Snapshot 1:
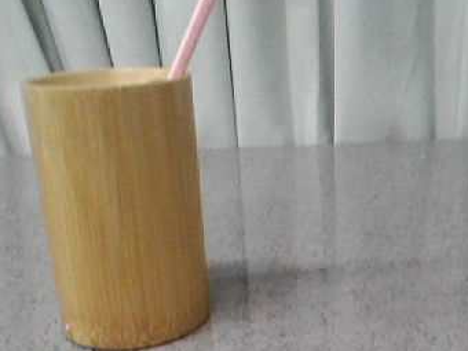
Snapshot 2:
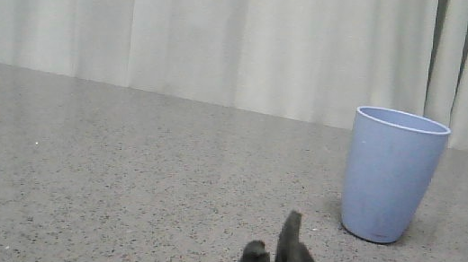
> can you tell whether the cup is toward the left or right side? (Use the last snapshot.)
Right
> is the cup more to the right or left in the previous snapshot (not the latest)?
Left
